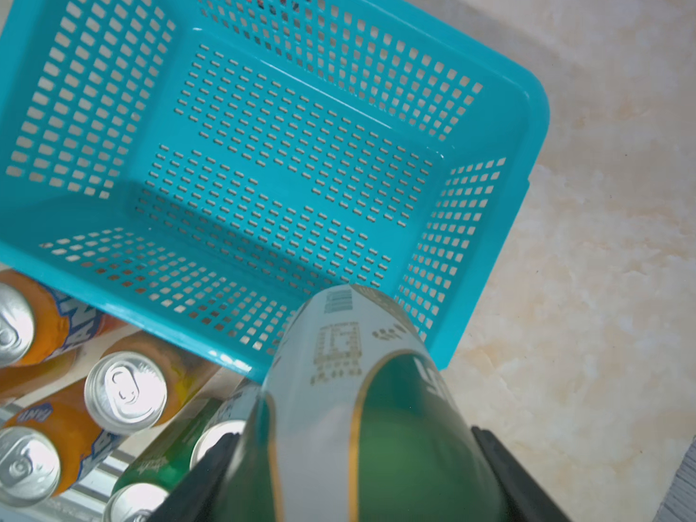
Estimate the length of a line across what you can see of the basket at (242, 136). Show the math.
Actual size ~ 35.2 cm
Edge pixels: (0, 39), (494, 261)
Size in pixels = sqrt((494 - 0)**2 + (261 - 39)**2) = 542 px
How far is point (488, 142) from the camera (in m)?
0.259
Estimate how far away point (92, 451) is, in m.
0.236
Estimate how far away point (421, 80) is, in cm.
25.3
